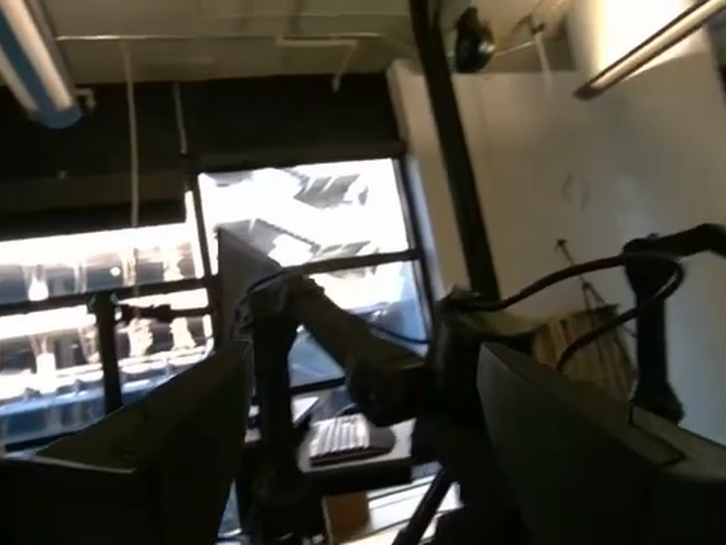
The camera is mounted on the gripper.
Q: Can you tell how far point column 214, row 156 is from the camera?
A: About 3.40 m
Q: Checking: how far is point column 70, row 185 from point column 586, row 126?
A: About 3.52 m
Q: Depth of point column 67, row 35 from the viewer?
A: About 2.78 m
